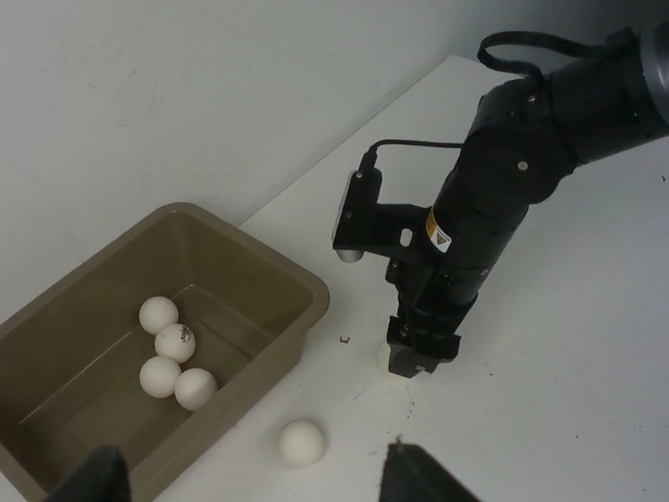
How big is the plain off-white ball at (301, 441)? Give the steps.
Real size ≈ 3.8 cm
Opposite edges: (301, 419), (301, 466)
Size in the image = 466 - 419 = 47 px
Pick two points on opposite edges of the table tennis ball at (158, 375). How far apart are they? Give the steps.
Real size ≈ 3.8 cm
Opposite edges: (151, 396), (165, 357)
Size in the image = √((165 - 151)² + (396 - 357)²) = 41 px
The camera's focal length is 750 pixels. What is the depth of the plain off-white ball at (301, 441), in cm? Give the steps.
Distance = focal length × real size / size in the image = 750 × 3.8 / 47 = 60.6 cm
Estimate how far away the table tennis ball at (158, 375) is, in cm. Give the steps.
Distance = focal length × real size / size in the image = 750 × 3.8 / 41 = 69.5 cm
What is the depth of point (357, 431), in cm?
66.2
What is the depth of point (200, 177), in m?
0.789
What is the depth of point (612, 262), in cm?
73.5
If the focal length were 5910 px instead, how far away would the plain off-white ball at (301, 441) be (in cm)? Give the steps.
Distance = focal length × real size / size in the image = 5910 × 3.8 / 47 = 477.8 cm
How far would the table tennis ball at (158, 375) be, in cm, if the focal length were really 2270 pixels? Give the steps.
Distance = focal length × real size / size in the image = 2270 × 3.8 / 41 = 210.4 cm
